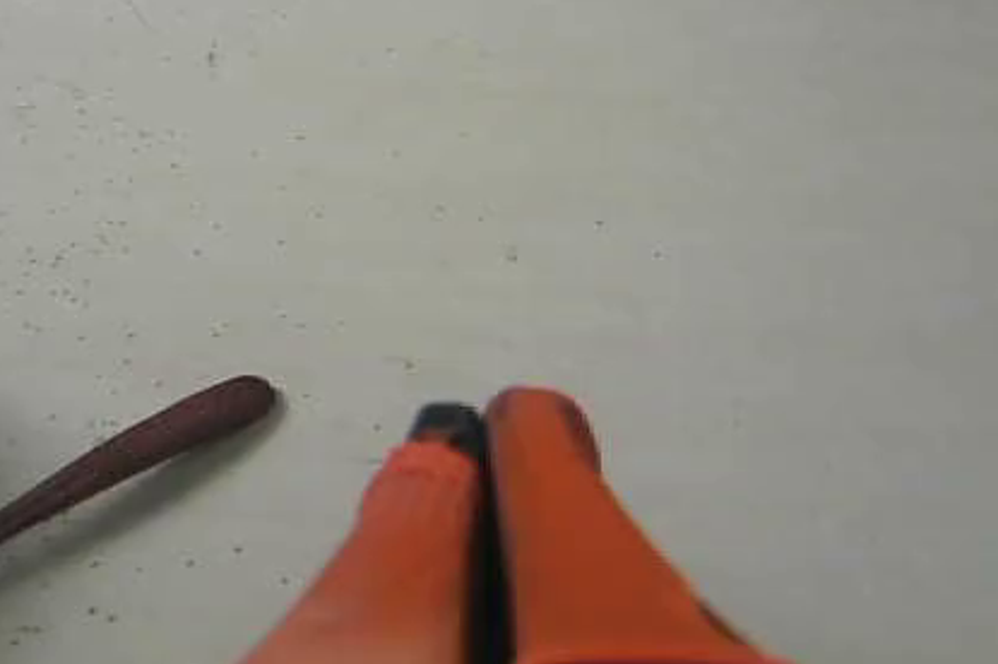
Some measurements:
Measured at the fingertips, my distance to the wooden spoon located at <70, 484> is 230 millimeters.
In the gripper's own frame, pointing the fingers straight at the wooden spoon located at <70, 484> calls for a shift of 107 millimeters to the left and 114 millimeters down.
